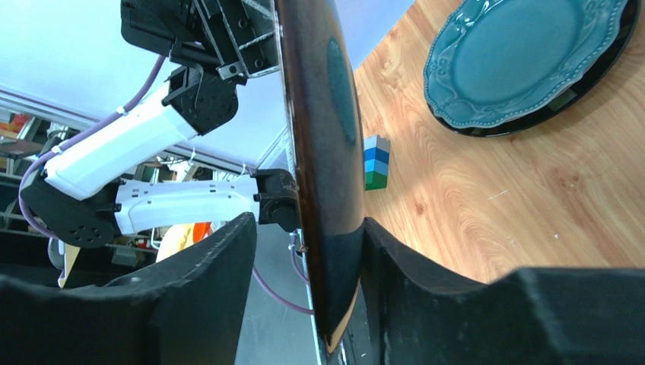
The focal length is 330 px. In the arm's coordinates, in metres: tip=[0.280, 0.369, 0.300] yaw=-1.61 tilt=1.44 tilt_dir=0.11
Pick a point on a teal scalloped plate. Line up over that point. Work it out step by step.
Teal scalloped plate: pixel (516, 49)
Where the gripper would land: (541, 289)
Error right in the image ≈ 0.061 m (measured parallel to the ground, though from here the point appears left of the landing spot)
Error up in the image ≈ 0.247 m
Image right, in the arm's axes = (cos(yaw), sin(yaw)) = (cos(-1.61), sin(-1.61)) = (-0.039, -0.999)
Image up, in the arm's axes = (-sin(yaw), cos(yaw)) = (0.999, -0.039)
Move = error right · image right + error up · image up = 0.061 · (-0.039, -0.999) + 0.247 · (0.999, -0.039) = (0.244, -0.071) m
Goal = tip + move = (0.280, 0.369) + (0.244, -0.071) = (0.524, 0.298) m
Length of the move = √(0.244² + (-0.071)²) = 0.254 m
Lined up before the move (within 0.02 m)? 0.254 ≥ 0.02, so no
